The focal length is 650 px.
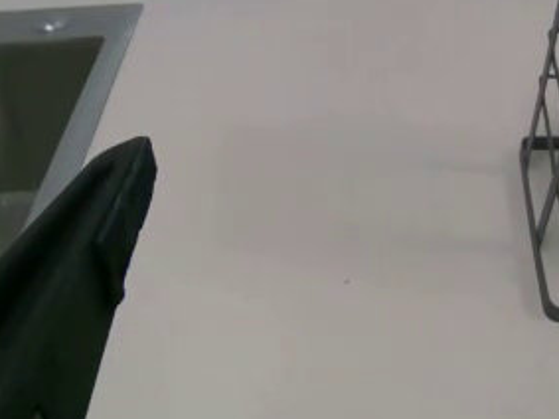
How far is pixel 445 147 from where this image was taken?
17.49 inches

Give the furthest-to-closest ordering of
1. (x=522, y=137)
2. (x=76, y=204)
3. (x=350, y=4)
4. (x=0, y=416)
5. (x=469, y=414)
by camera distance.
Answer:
(x=350, y=4)
(x=522, y=137)
(x=469, y=414)
(x=76, y=204)
(x=0, y=416)

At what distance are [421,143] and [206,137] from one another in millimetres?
156

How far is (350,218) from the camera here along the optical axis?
40.5cm

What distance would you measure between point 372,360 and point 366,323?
24 millimetres

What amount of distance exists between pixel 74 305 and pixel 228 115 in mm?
409

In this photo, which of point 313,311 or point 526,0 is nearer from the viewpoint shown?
point 313,311

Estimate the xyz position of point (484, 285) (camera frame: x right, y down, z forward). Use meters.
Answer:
(0.116, 0.043, 0.355)

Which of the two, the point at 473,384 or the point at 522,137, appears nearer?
the point at 473,384

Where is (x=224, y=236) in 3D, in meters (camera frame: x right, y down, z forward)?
(-0.033, 0.016, 0.406)

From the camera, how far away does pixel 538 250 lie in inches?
14.17

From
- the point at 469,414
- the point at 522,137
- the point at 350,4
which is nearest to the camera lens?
the point at 469,414

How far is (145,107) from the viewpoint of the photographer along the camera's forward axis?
0.514m

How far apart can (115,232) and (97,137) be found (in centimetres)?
39.9

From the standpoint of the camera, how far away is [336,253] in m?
0.384

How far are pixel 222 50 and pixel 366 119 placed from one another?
161 mm

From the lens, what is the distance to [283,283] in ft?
1.224

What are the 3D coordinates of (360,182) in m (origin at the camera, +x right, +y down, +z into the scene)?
(0.055, -0.018, 0.426)

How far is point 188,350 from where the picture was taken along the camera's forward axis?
1.145 feet

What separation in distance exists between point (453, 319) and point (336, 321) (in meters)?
0.063

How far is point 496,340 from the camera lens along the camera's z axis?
32.9 centimetres

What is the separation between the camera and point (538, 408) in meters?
0.300

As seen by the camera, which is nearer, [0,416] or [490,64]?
[0,416]
